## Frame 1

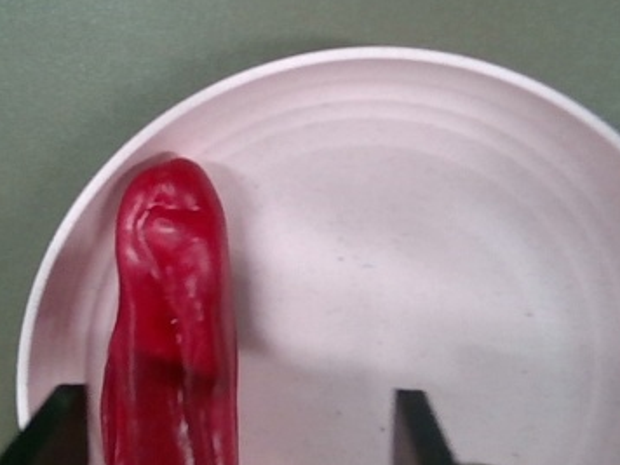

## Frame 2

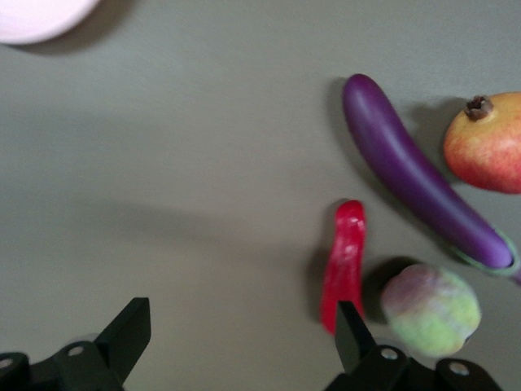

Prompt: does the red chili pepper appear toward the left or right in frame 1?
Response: left

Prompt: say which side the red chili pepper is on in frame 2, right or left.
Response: right

